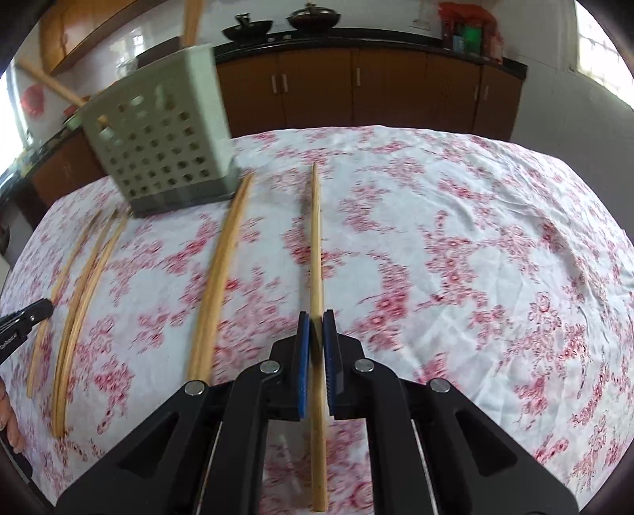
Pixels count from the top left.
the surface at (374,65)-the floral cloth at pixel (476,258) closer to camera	The floral cloth at pixel (476,258)
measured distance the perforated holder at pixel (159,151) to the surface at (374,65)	1.265 m
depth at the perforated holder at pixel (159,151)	0.163 m
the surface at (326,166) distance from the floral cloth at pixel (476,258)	0.165 m
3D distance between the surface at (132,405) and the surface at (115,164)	0.204 m
